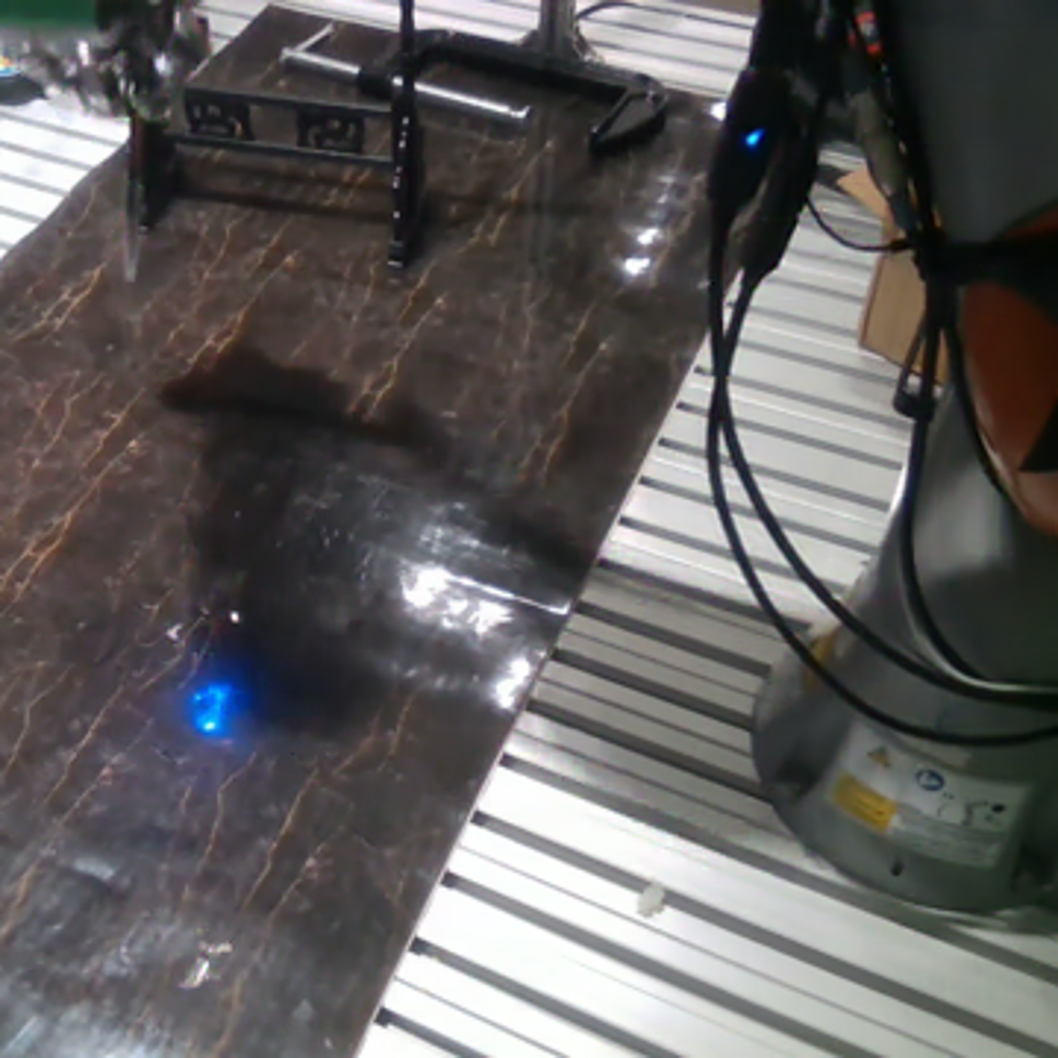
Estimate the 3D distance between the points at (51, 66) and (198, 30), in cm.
10.1
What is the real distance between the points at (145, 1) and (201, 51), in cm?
5.8
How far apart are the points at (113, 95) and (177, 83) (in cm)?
5.5
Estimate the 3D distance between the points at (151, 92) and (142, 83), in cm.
2.3
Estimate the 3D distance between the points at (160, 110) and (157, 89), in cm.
3.1
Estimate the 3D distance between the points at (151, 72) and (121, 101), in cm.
3.8
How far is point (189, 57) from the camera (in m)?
0.842
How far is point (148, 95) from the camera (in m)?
0.892
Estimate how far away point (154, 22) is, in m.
0.811
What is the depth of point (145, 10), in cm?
79.2
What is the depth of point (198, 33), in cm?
84.0
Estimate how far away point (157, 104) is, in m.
0.918
